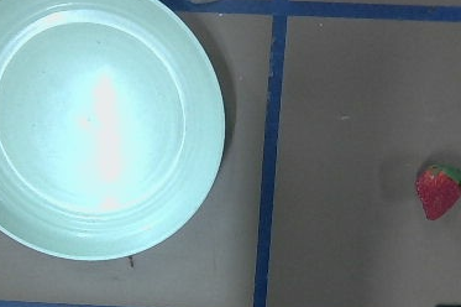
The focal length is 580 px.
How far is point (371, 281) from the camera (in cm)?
44.7
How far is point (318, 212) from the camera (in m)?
0.433
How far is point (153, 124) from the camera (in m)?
0.413
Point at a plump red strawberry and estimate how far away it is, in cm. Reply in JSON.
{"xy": [440, 183], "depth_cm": 39.5}
